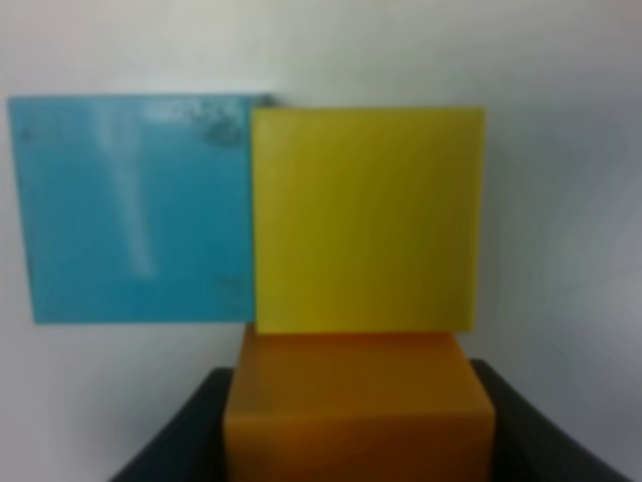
- If crop_x is updated from the yellow block located at 366,193's center x to the blue block located at 134,186's center x, does the crop move toward the left or right? Format: JSON
- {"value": "left"}
- Suppose the yellow block located at 366,193 gets towed away from the blue block located at 134,186. Which side of the yellow block located at 366,193 is at the back, right or left? Format: JSON
- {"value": "left"}
